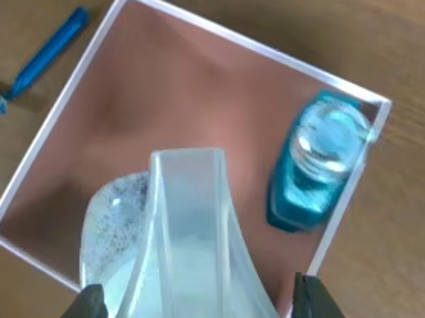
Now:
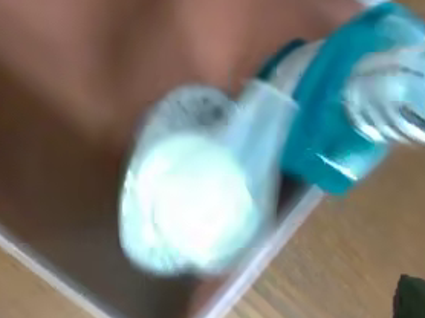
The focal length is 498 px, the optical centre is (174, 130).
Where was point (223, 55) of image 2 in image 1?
[254, 150]
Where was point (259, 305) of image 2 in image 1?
out of view
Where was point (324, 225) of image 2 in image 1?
[380, 267]
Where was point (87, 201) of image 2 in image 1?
hidden
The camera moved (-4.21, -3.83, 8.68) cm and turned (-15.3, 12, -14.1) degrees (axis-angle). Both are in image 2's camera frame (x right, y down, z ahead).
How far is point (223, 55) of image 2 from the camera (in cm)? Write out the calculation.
In image 1: (254, 150)
Lens distortion: small
Corrected for the turn = (254, 150) rotated by (15.3, -12, 14.1) degrees = (159, 23)
Shift in x = 159 - 223 = -64 px
Pixels from centre = 159 - 174 = -15 px
Depth = (focal length · move right - pixels from centre · move ahead) / shift = (498 · (-4.21) - (-15) · 8.68) / (-64) = (-2096.58 - (-130.2)) / (-64) = -1966.38 / (-64) = 30.7 cm
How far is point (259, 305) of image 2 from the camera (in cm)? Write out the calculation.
In image 1: out of view, so can't triangulate
Depth ≈ 31.7 cm
